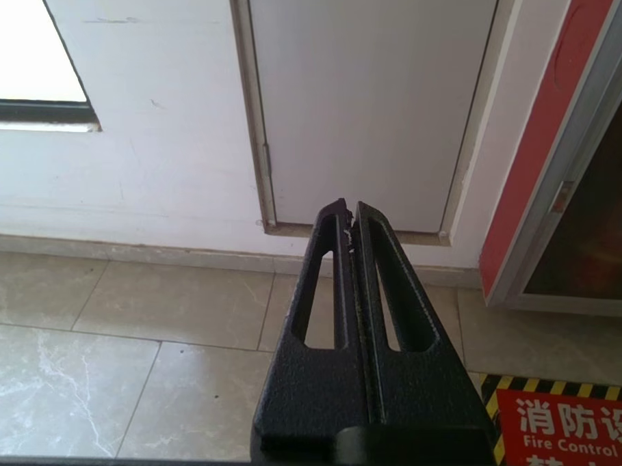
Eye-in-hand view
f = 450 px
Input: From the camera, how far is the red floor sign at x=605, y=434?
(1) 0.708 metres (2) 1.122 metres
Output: 2
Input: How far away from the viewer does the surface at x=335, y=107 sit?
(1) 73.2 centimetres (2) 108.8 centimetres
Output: 2
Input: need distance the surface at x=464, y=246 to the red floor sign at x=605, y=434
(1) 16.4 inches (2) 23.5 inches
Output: 2
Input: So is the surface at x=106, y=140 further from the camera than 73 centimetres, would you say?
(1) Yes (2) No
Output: 1
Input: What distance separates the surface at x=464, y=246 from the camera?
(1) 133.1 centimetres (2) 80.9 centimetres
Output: 1
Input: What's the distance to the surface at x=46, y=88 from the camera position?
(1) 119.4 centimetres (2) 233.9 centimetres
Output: 1
